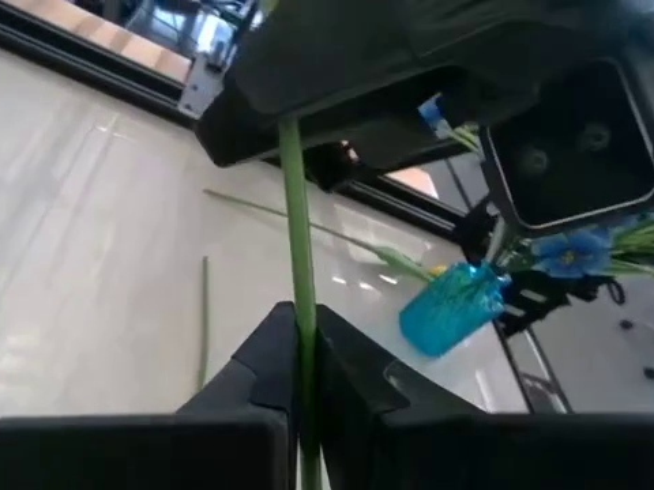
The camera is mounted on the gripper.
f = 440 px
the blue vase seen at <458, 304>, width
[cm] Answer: My estimate is 5.8 cm.
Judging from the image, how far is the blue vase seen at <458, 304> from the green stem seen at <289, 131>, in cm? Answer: 36.9 cm or so.
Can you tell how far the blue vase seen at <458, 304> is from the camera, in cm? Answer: That's 41.2 cm.
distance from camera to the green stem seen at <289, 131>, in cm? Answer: Somewhere near 9.8 cm.
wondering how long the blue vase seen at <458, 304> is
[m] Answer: It measures roughly 0.107 m.
